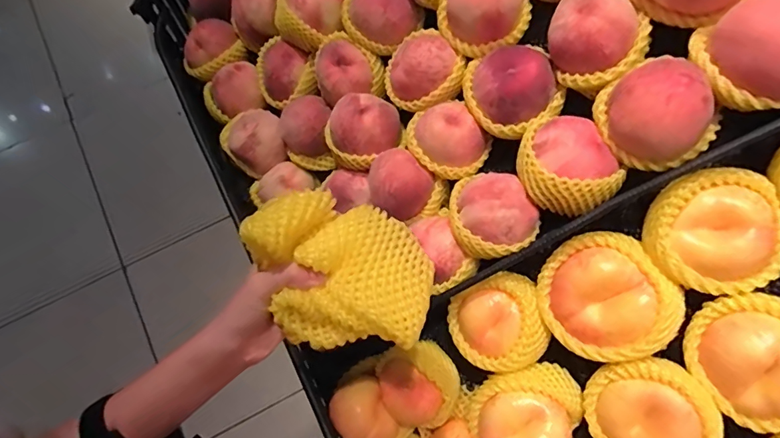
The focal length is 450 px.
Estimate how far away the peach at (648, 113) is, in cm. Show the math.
Edge pixels: (604, 140), (710, 84)
Physical size ≈ 10.3 cm
Size in the image = sqrt((710 - 604)^2 + (140 - 84)^2) = 120 px
Depth = focal length * physical size / size in the image = 450 * 10.3 / 120 = 38.6 cm
